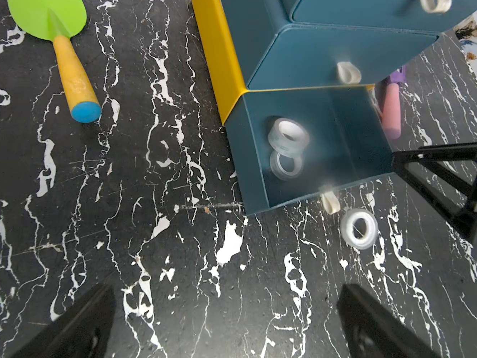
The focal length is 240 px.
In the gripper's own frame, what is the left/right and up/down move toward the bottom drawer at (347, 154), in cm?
16.9 cm to the right and 5.9 cm down
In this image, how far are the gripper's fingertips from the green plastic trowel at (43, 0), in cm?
34.7 cm
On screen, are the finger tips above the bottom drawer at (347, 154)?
no
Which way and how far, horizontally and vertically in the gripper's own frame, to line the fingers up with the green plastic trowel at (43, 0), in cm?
20.7 cm to the left and 11.6 cm up
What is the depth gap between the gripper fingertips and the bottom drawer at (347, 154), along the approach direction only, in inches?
9.7 in
